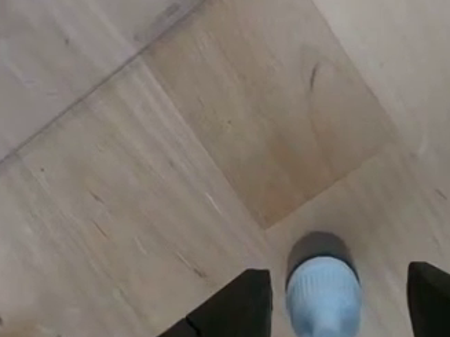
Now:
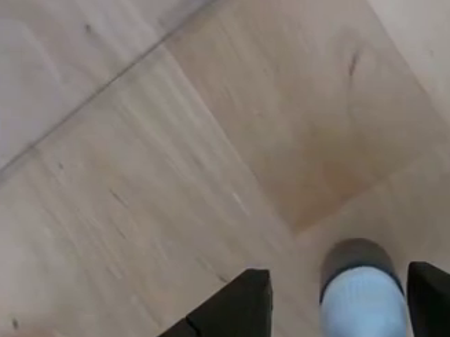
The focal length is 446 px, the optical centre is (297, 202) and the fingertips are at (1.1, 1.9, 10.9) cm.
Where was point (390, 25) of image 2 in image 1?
[344, 40]
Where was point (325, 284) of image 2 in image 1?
[290, 273]
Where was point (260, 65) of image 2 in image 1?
[229, 75]
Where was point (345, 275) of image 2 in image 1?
[307, 264]
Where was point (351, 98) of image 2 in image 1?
[312, 105]
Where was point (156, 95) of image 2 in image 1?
[132, 103]
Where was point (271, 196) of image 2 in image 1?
[241, 194]
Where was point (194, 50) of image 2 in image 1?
[168, 62]
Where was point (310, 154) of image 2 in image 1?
[275, 156]
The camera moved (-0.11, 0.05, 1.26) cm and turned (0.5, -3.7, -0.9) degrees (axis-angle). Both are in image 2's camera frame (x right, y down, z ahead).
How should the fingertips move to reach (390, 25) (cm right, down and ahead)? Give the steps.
Same point in image 1: (344, 40)
Lens distortion: small
Corrected for the turn = (344, 40) rotated by (-0.5, 3.7, 0.9) degrees = (376, 44)
Disparity in y = 44 - 25 = 19 px
Pixels from centre = 44 - 202 = -158 px
Depth = (focal length * move down - pixels from centre * move ahead) / disparity = (446 * 0.05 - (-158) * 1.26) / 19 = (22.3 - (-199.08)) / 19 = 221.38 / 19 = 11.7 cm
Right of the camera = (x - centre x) * depth / focal length = (390 - 297) * 11.7 / 446 = 2.4 cm
Down from the camera = (y - centre y) * depth / focal length = (25 - 202) * 11.7 / 446 = -4.6 cm
Offset = (right, down, depth) - fingertips = (2.4, -4.6, 11.7) - (1.1, 1.9, 10.9) = (1.3, -6.5, 0.8) cm
Between the fingers? no
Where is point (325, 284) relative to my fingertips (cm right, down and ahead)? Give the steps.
Same point in image 1: (290, 273)
Lens distortion: small
Corrected for the turn = (290, 273) rotated by (-0.5, 3.7, 0.9) degrees = (318, 277)
Disparity in x = 318 - 325 = -7 px, too small to triangulate
Estimated depth ~ 10.2 cm
Right of the camera = (x - centre x) * depth / focal length = (325 - 297) * 10.2 / 446 = 0.6 cm
Down from the camera = (y - centre y) * depth / focal length = (284 - 202) * 10.2 / 446 = 1.9 cm
Offset = (right, down, depth) - fingertips = (0.6, 1.9, 10.2) - (1.1, 1.9, 10.9) = (-0.5, 0.0, -0.7) cm
Between the fingers? yes
